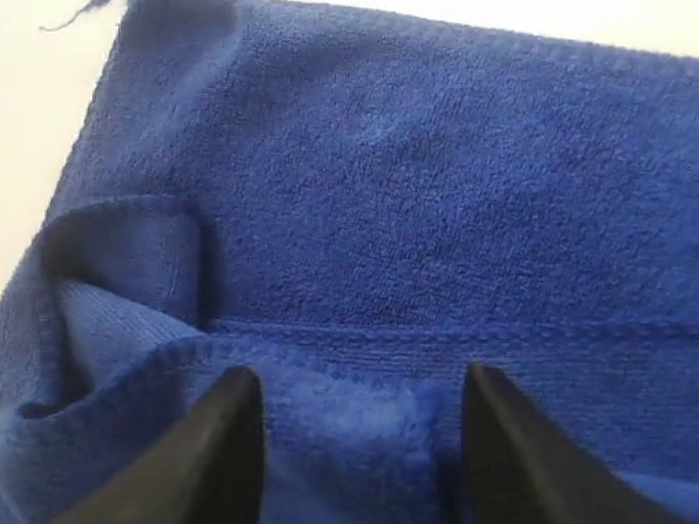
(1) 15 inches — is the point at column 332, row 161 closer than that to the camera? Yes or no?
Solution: yes
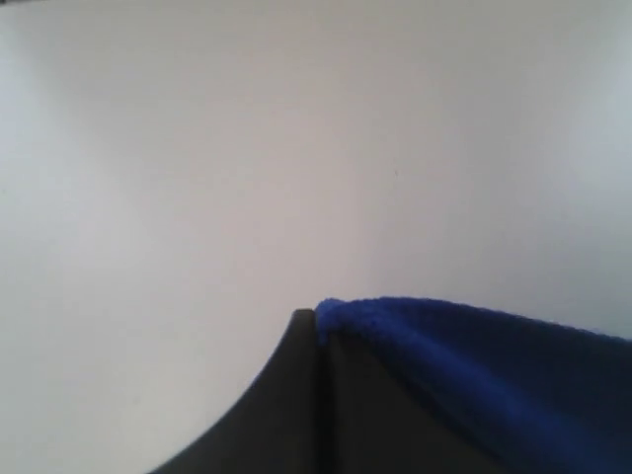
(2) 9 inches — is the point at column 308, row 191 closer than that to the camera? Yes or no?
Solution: no
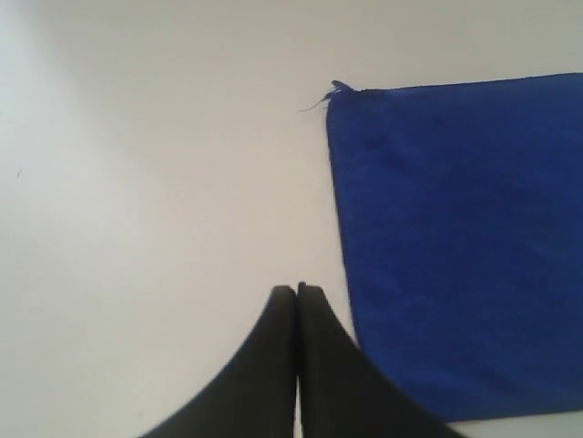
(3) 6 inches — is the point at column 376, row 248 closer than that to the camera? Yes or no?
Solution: no
